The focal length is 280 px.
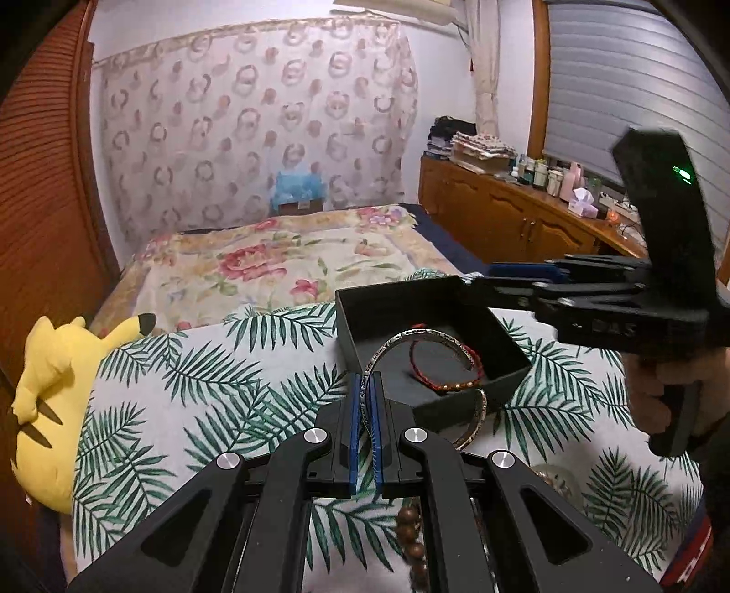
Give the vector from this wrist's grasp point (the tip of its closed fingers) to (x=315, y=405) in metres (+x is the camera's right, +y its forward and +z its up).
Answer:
(-0.040, 0.092, -0.044)

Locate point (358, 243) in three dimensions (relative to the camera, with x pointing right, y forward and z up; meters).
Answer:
(-0.023, 1.122, 0.273)

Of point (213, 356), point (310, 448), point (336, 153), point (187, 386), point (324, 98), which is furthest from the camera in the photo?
point (336, 153)

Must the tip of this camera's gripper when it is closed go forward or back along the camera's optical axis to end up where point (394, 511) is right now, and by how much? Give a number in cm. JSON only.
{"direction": "forward", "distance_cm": 2.5}

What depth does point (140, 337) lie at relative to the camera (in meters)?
0.482

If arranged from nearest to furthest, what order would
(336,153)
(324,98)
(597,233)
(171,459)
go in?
(171,459), (597,233), (324,98), (336,153)

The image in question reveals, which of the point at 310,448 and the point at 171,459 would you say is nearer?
the point at 310,448

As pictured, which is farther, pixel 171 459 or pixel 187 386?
pixel 187 386

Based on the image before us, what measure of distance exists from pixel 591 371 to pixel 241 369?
387mm

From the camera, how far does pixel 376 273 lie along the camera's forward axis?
931 mm

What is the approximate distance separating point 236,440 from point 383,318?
175mm

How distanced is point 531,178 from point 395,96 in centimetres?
111.5

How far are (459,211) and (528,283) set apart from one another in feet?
6.019

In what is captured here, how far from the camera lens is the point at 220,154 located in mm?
1489

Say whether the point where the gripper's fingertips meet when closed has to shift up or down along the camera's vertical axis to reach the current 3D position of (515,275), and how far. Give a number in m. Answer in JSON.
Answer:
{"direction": "up", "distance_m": 0.060}

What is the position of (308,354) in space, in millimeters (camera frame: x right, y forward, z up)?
(-54, 265, -43)

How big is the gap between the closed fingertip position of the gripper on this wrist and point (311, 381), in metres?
0.123

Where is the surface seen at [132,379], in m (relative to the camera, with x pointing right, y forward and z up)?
(-0.247, 0.217, -0.073)

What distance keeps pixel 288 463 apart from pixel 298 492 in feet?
0.038

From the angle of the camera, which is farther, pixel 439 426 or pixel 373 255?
pixel 373 255

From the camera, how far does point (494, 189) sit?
1.407m

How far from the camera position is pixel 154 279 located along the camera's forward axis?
82.5cm

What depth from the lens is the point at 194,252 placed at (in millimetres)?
1038

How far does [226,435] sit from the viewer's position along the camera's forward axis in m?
0.191

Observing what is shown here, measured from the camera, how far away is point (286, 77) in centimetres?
132.6

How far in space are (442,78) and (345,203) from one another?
133.0 cm

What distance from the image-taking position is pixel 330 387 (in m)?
0.238
